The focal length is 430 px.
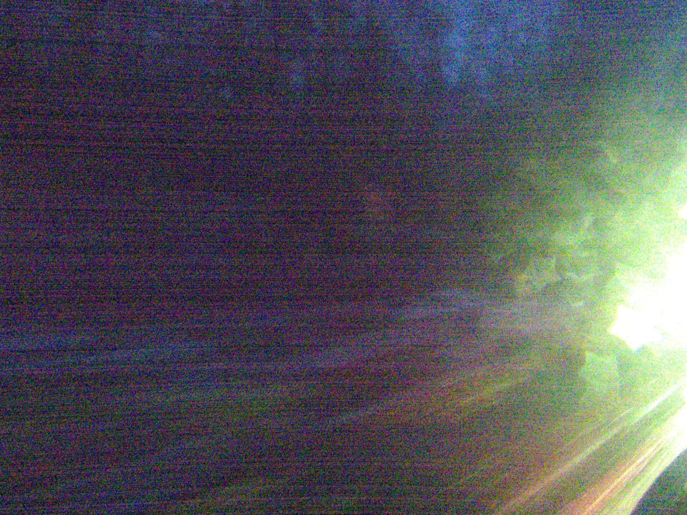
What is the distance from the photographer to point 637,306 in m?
8.64

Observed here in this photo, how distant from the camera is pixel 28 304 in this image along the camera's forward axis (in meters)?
4.55

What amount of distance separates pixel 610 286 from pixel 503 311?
4284 millimetres

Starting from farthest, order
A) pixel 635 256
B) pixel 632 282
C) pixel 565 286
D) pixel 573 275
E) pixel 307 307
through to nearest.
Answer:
1. pixel 635 256
2. pixel 573 275
3. pixel 632 282
4. pixel 565 286
5. pixel 307 307

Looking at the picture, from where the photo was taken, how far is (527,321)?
7.19 meters

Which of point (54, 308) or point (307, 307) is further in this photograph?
point (307, 307)

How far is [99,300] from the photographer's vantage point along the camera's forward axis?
5.17 m

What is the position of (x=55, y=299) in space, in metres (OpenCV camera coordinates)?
(-3.26, 0.46, 4.82)

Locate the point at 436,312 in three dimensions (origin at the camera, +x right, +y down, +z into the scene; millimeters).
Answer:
(1529, 868, 7031)

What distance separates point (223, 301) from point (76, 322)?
2.07 m

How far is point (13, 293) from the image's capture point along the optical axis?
16.2 feet

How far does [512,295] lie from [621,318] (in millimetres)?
1862

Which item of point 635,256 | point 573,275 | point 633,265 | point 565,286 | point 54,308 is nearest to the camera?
point 54,308

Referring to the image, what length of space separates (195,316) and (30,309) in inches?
65.6

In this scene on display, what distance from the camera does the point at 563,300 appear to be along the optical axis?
834cm

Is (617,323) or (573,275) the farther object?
(573,275)

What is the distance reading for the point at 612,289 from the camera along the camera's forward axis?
372 inches

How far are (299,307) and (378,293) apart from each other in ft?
6.21

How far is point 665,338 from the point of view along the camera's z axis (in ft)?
22.6

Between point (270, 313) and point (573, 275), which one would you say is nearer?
point (270, 313)

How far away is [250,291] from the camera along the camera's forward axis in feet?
25.0

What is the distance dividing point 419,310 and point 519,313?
1.93 metres

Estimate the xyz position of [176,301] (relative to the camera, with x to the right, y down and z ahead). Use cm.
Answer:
(-227, 57, 577)
